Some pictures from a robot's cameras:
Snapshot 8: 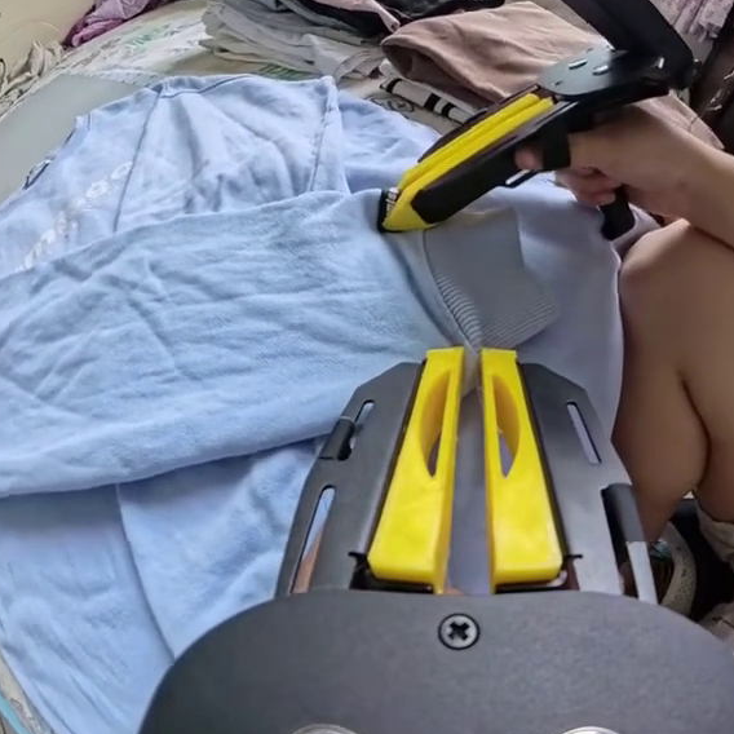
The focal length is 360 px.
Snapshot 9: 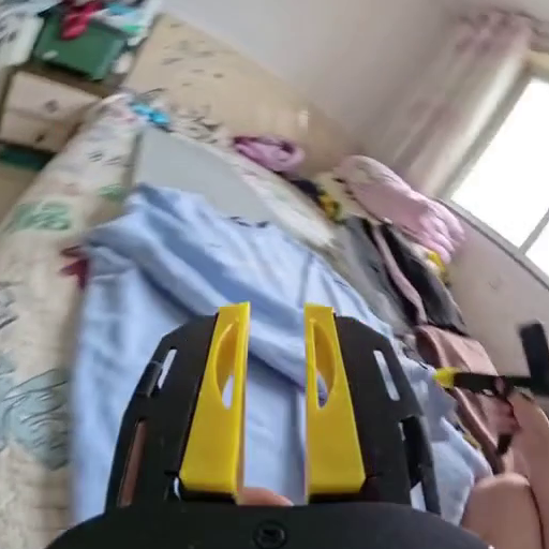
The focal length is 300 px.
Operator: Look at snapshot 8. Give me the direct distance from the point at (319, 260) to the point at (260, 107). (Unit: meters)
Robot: 0.270 metres.
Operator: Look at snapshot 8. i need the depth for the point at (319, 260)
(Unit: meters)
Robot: 0.214 metres.
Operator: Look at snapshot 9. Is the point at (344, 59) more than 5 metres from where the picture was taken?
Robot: No.
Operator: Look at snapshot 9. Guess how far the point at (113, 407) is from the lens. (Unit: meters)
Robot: 0.185 metres.
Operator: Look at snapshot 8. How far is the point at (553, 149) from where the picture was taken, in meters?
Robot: 0.141 metres.
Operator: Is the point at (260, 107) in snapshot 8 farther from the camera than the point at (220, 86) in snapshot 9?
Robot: No.
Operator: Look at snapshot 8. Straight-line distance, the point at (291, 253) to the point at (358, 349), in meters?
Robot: 0.079 metres.
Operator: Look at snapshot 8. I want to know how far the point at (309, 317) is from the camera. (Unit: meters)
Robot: 0.198 metres.
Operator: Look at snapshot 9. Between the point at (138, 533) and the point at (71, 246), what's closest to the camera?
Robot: The point at (138, 533).
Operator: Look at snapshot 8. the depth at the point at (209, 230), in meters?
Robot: 0.242 metres.
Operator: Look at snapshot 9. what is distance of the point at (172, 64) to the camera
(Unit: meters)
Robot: 1.706 metres.
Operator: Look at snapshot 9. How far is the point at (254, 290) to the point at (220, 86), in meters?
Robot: 2.082 metres.
